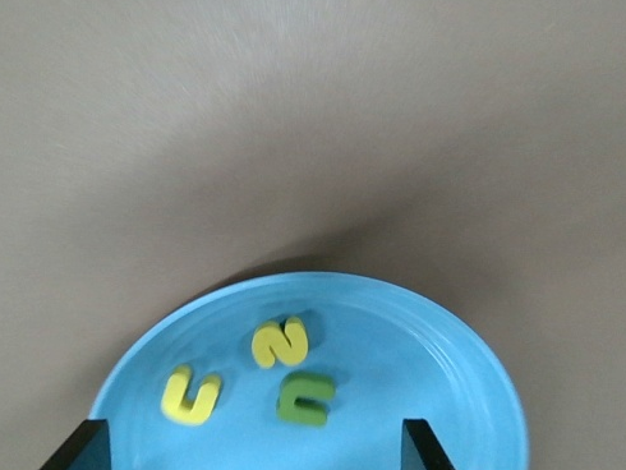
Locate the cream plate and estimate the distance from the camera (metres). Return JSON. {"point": null, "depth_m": null}
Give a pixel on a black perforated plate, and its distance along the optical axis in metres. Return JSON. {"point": null, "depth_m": null}
